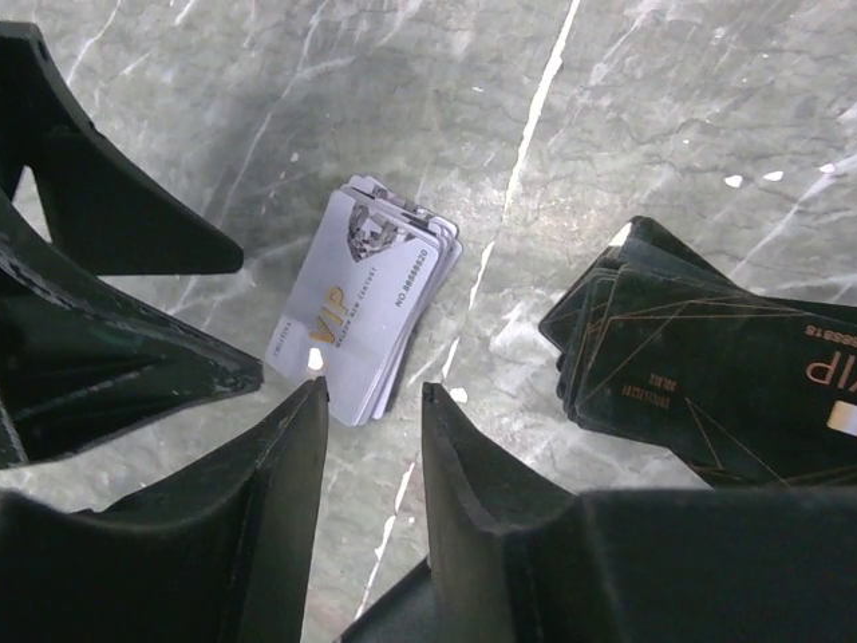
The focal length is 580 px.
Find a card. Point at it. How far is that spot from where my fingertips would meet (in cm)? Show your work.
Where the fingertips would meet: pixel (371, 392), depth ≈ 14.9 cm
Card: pixel (771, 389), depth ≈ 17.6 cm
Ahead = object depth - fingertip depth = 17.6 - 14.9 = 2.7 cm
Right of the fingertips ≈ 12.1 cm
Down from the fingertips ≈ 0.3 cm
Distance = √(ahead² + right² + down²) = √(2.7² + 12.1² + 0.3²) = 12.4 cm
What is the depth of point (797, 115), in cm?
17.3
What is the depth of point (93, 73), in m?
0.322
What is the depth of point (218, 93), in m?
0.280
